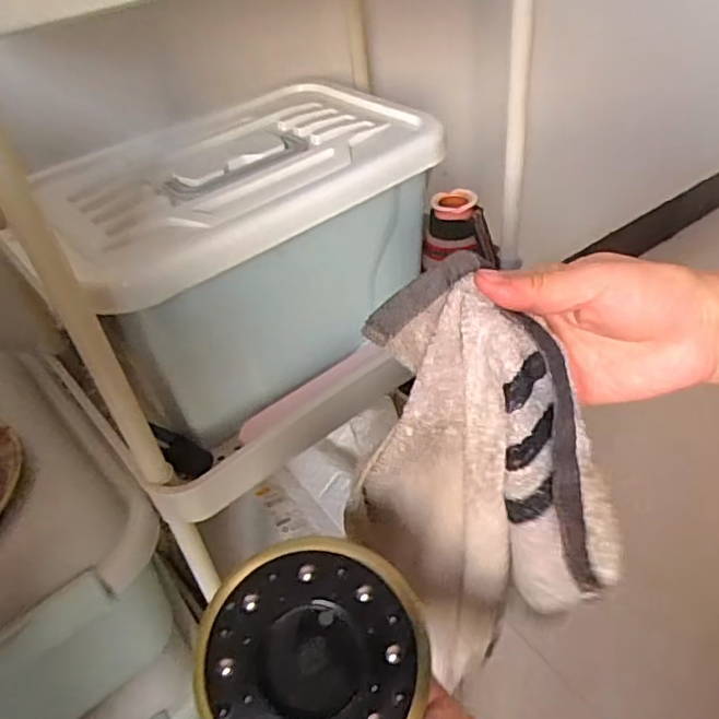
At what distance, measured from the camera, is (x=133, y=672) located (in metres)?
0.46

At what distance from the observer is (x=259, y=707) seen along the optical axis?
0.24 m

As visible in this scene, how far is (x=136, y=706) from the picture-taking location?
475 millimetres

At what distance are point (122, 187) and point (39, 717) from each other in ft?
1.15

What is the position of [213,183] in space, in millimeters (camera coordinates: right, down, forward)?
(-96, -117, 419)

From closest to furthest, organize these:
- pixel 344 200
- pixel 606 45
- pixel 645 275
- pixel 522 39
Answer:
pixel 645 275 → pixel 344 200 → pixel 522 39 → pixel 606 45

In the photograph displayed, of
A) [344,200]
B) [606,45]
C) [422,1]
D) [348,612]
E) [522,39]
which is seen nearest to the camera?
[348,612]

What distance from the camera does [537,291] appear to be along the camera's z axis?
283 mm

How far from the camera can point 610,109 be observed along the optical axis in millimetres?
1513

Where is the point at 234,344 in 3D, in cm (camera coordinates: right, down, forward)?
(-8.9, -1.0, 44.9)

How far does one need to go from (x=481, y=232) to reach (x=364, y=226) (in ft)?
0.36

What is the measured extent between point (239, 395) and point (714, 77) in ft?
5.22

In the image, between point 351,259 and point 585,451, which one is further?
point 351,259

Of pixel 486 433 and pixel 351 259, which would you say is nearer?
pixel 486 433

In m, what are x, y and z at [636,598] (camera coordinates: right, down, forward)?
(0.313, 0.270, 0.715)

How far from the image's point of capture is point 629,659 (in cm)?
66.1

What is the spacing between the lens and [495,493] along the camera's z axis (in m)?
0.31

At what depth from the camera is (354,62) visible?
0.60m

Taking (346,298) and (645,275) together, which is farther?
(346,298)

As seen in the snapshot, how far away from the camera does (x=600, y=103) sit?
1.48 metres

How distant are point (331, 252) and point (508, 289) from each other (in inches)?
8.16

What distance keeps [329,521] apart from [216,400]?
0.942ft

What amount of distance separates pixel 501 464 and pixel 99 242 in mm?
262
